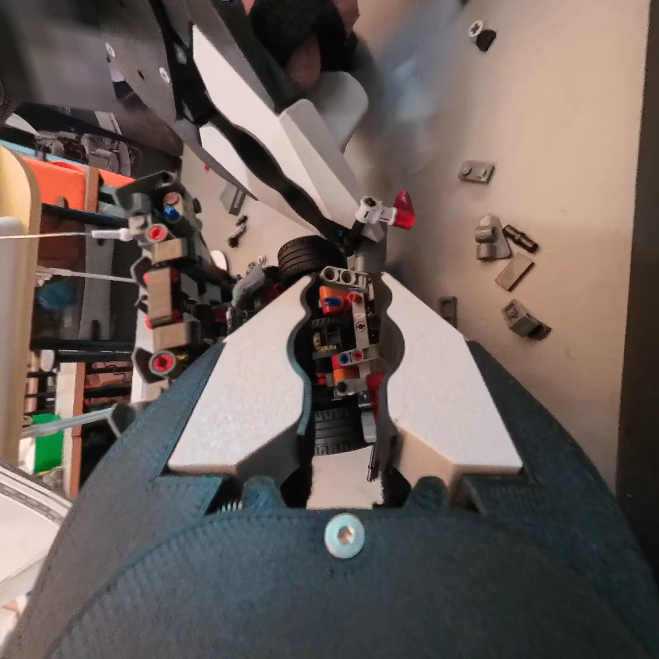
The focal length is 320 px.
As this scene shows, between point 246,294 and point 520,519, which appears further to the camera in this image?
point 246,294

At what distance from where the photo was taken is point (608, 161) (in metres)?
0.12

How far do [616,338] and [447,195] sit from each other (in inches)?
3.96

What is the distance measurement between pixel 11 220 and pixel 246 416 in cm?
31.2

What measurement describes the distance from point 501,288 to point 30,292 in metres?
0.35

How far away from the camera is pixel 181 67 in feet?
0.44

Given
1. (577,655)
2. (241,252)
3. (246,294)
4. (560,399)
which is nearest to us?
(577,655)

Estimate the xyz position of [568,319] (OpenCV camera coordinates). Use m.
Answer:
(0.098, -0.004, 0.127)

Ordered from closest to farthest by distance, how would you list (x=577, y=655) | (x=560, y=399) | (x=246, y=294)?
(x=577, y=655), (x=560, y=399), (x=246, y=294)

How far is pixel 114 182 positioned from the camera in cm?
243.7

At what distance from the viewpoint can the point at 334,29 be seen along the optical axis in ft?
0.40

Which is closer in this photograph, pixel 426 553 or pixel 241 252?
pixel 426 553

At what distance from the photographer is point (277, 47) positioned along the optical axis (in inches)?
4.48

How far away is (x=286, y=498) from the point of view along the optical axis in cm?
23.2

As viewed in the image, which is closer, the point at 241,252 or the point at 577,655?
the point at 577,655

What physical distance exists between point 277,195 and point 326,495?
0.644 feet

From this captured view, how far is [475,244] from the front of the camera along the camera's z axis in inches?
6.08

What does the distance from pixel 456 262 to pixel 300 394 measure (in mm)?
122

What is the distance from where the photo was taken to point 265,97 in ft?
0.37

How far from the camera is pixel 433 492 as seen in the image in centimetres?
5.8

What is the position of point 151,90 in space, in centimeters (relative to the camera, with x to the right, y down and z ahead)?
(-8.4, -11.4, 15.4)

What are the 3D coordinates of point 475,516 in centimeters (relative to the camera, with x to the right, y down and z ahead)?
(2.3, 2.9, 5.2)

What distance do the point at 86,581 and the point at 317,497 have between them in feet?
0.68
